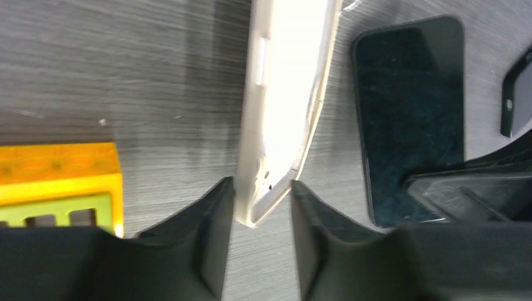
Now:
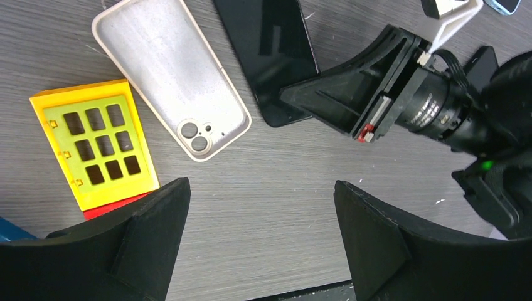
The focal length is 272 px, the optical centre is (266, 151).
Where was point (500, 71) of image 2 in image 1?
moved
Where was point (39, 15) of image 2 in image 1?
out of view
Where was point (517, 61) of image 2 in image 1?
moved
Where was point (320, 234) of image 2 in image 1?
hidden
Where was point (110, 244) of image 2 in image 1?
on the gripper
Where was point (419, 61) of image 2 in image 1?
out of view
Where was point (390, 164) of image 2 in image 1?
hidden
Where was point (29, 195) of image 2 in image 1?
out of view
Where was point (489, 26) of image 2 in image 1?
out of view
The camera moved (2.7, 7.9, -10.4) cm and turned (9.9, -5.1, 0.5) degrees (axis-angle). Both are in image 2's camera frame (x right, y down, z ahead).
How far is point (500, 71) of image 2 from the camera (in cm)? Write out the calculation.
Match in image 1: it moved, so can't triangulate
Depth ≈ 21.7 cm
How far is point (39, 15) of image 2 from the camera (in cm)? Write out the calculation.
Match in image 1: out of view, so can't triangulate
Depth ≈ 19.8 cm
